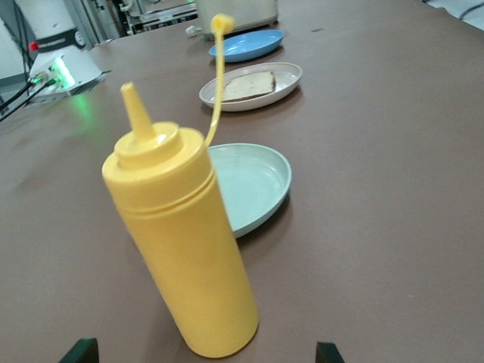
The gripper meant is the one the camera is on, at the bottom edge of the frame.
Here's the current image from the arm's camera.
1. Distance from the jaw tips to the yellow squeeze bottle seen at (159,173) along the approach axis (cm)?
3.8 cm.
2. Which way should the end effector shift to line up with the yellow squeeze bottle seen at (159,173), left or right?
Left.
